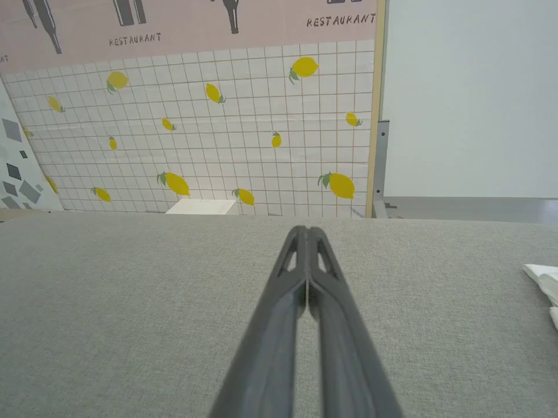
camera range to the spot at pixel [428, 316] ... 25.3 cm.
the spot at pixel [85, 364] or the pink backdrop panel at [185, 35] farther away ... The pink backdrop panel at [185, 35].
the spot at pixel [430, 396] distance from lens ... 19.3 cm.
the spot at pixel [56, 341] vs the spot at pixel [111, 163] farther ... The spot at pixel [111, 163].
more distant of the spot at pixel [97, 388] / the spot at pixel [229, 190] ... The spot at pixel [229, 190].
the spot at pixel [428, 316] to the pink backdrop panel at [185, 35] straight line ... 91.3 cm.
